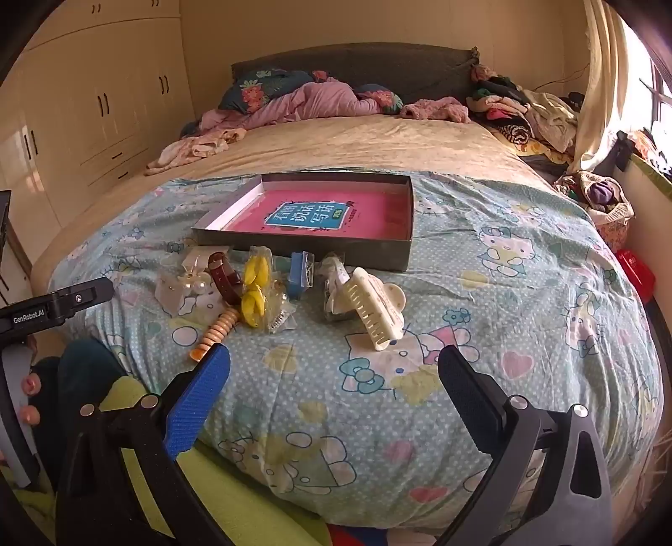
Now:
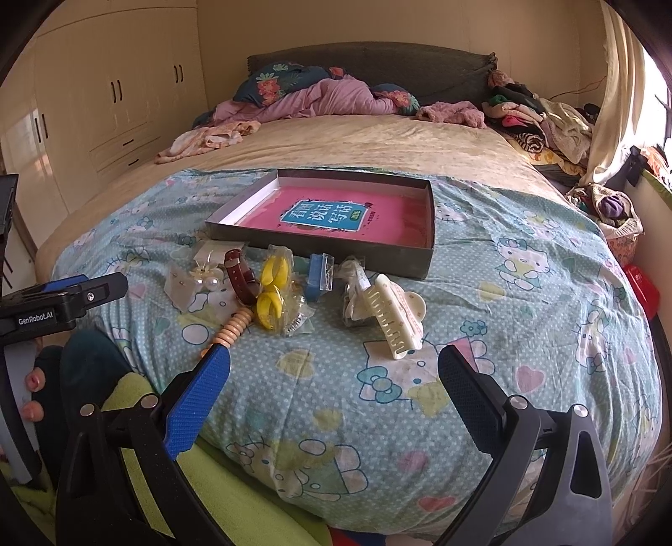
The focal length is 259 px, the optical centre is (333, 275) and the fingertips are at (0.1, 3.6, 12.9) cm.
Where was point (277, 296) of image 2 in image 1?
[259, 294]
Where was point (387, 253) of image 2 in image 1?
[367, 248]
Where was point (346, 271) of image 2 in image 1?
[326, 268]
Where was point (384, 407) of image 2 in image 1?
[368, 397]
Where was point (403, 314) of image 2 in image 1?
[381, 305]
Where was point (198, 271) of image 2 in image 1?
[186, 275]
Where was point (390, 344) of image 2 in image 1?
[371, 335]
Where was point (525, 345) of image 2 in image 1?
[510, 331]
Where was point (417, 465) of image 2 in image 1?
[404, 455]
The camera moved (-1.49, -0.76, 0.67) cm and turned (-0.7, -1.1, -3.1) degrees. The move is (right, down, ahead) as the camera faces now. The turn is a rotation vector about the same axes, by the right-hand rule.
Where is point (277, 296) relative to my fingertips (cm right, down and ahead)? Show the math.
Match in image 1: (259, 294)
Lens distortion: too large to triangulate
Depth by eye ≈ 23.6 cm
Right of the camera = (x - centre x) · depth / focal length = (277 - 333) · 23.6 / 259 = -5.1 cm
Down from the camera = (y - centre y) · depth / focal length = (296 - 275) · 23.6 / 259 = 1.9 cm
Offset = (right, down, depth) - fingertips = (-5.1, 1.9, 23.6) - (0.1, 3.6, 12.9) = (-5.2, -1.7, 10.7) cm
Would the fingertips close on that exact spot? no
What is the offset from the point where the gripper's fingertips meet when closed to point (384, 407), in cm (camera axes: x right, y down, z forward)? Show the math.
Match in image 1: (368, 397)
Lens distortion: too large to triangulate
Depth by eye ≈ 18.5 cm
Right of the camera ≈ 4.1 cm
Down from the camera ≈ 10.5 cm
Offset = (right, down, depth) - fingertips = (4.1, 10.5, 18.5) - (0.1, 3.6, 12.9) = (4.0, 6.9, 5.6) cm
Would the fingertips close on that exact spot? no
